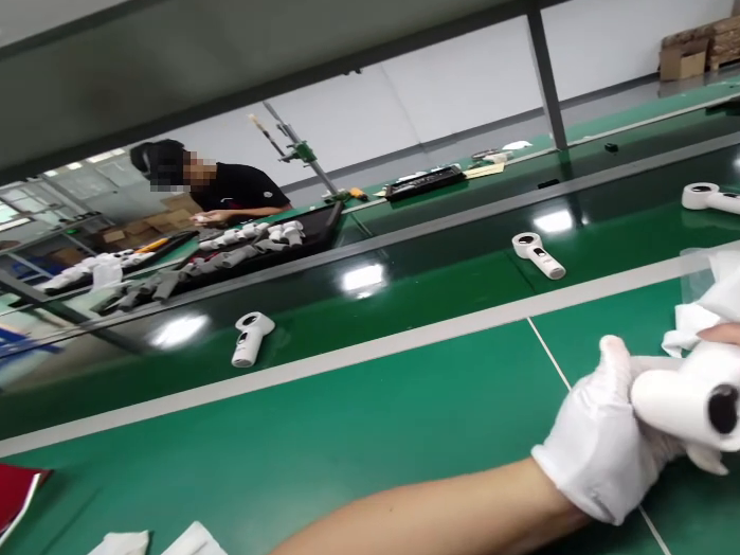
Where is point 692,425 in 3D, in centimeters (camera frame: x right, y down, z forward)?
(15.6, 9.8, 13.6)

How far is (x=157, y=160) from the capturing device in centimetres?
149.3

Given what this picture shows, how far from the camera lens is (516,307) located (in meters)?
0.391

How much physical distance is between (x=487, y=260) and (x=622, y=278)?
0.742ft

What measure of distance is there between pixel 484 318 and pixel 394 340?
11.8cm

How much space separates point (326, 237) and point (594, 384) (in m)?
0.880

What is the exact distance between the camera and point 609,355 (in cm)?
18.9

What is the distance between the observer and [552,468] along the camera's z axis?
0.170m

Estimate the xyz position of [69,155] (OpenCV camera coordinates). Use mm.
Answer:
(-743, -422, 1043)

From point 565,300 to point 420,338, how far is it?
0.190 metres

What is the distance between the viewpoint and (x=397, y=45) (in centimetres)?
77.4

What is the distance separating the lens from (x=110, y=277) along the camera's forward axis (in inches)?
61.96

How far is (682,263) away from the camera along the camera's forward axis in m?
0.325

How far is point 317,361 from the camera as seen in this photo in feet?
1.512

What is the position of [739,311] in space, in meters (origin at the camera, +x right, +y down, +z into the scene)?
(0.212, 0.029, 0.148)

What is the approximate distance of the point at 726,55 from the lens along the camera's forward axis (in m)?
3.480
